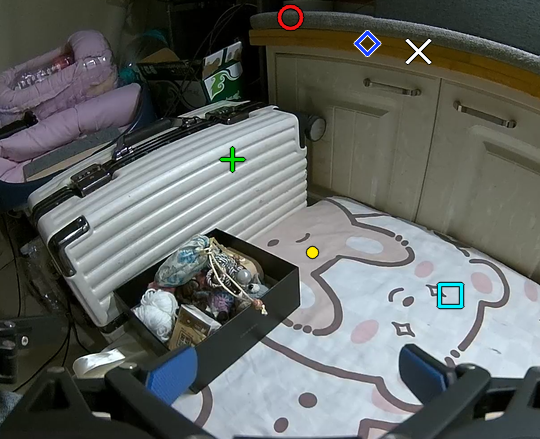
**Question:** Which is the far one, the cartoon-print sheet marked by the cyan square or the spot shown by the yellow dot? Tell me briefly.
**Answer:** Farther: the spot shown by the yellow dot

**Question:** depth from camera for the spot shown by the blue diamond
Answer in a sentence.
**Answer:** Its depth is about 19.0in.

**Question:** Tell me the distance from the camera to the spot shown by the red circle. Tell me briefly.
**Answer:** About 21.7in from the camera.

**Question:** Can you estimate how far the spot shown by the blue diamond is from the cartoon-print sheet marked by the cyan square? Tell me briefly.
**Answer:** Close to 16.9in.

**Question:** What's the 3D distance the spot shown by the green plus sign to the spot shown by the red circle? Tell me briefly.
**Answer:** Looks like 12.1in.

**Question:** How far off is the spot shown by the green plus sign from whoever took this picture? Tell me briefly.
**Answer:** Roughly 20.3in from the viewpoint.

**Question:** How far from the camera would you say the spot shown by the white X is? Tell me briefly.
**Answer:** Roughly 17.0in.

